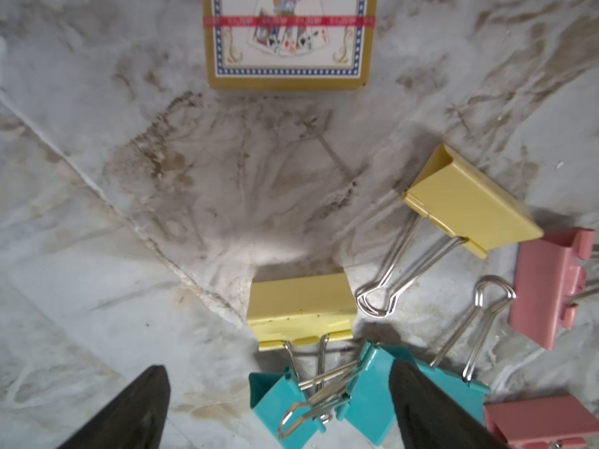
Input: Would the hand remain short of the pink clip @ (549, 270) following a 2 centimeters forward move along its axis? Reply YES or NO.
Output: YES
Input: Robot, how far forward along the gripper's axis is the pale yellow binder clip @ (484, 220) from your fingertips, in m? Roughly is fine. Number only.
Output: 0.04
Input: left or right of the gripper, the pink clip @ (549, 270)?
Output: right
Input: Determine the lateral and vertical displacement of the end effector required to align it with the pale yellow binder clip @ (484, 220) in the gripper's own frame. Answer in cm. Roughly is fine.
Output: 9 right, then 4 up
